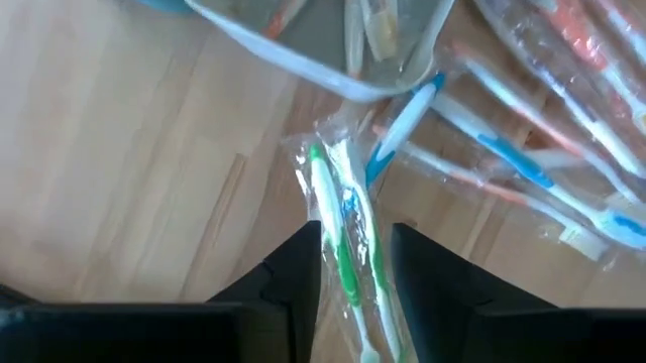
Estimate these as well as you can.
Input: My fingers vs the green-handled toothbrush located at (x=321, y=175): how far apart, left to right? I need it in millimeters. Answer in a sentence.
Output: The horizontal offset in the image from the tool tip to the green-handled toothbrush located at (x=321, y=175) is 13mm left.
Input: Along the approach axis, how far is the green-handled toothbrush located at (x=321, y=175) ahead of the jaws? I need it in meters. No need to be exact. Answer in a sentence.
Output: Measured along the approach axis, the fingertips are short of the green-handled toothbrush located at (x=321, y=175) by 0.11m.
